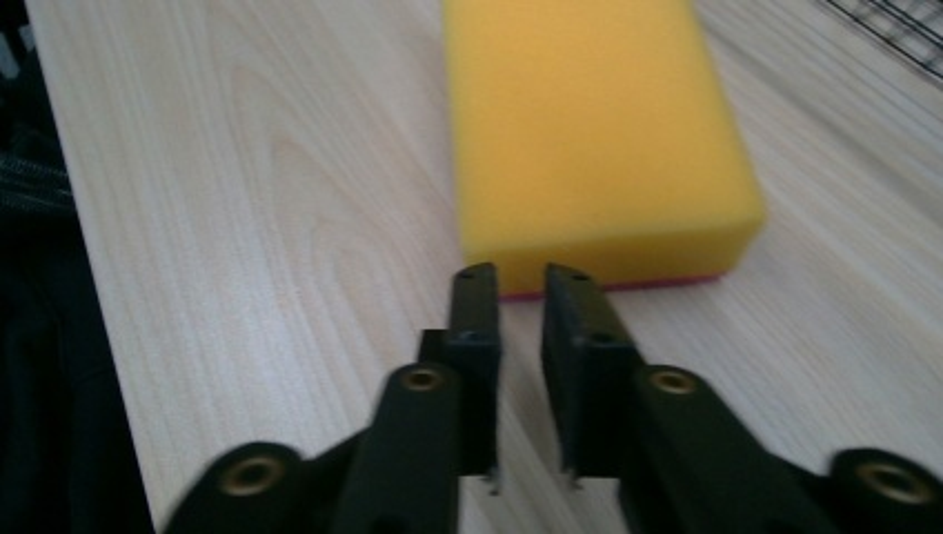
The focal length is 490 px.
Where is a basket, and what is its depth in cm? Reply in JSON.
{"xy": [890, 30], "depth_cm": 15.6}
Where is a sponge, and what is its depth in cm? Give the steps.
Location: (594, 125)
Opposite edges: (455, 150), (735, 128)
Size in pixels = √((735 − 455)² + (150 − 128)²) = 281 px
Real size ≈ 6.9 cm
Distance from the camera = focal length × real size ÷ size in pixels = 490 × 6.9 ÷ 281 = 12.0 cm
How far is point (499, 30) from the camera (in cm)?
13.9
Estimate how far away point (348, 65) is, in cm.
17.8
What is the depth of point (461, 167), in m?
0.125
